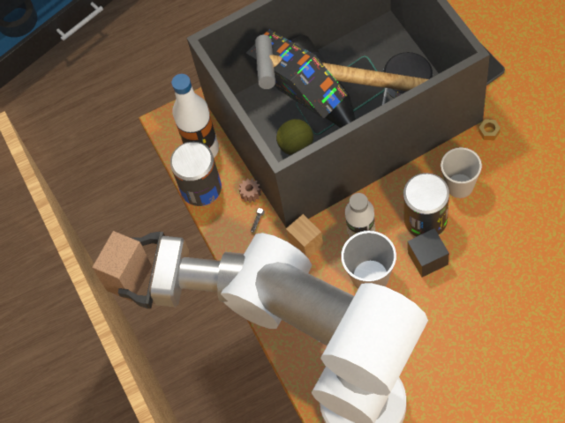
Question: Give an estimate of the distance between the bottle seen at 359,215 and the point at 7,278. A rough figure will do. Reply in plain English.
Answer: I get 1.4 m.

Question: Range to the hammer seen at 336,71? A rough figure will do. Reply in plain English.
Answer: I'd say 2.1 m.

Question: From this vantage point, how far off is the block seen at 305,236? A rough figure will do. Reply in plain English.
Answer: Estimated at 2.1 m.

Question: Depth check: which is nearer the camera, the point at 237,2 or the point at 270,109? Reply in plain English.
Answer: I'd say the point at 270,109.

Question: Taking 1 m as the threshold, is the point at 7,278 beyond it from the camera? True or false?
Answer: true

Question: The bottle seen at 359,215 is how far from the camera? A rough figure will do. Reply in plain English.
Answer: Depth: 2.1 m.

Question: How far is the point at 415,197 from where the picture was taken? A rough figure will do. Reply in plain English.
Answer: I'd estimate 2.1 m.

